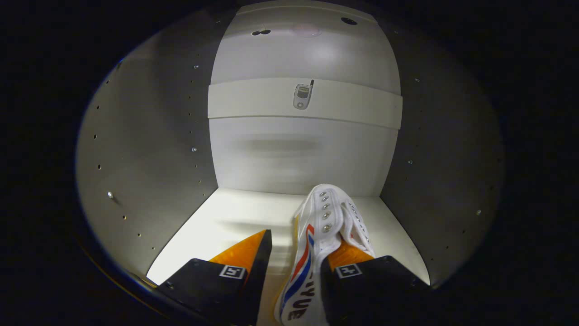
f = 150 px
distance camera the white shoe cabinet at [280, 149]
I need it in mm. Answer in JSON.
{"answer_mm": 236}

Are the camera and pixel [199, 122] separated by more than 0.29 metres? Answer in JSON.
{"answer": false}

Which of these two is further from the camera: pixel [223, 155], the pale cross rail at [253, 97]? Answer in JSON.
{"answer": "pixel [223, 155]"}

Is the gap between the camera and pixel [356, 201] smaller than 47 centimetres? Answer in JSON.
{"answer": true}

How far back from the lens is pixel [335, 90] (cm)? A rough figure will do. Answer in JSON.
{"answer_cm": 19}

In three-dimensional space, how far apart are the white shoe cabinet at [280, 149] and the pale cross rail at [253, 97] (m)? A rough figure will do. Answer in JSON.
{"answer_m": 0.11}

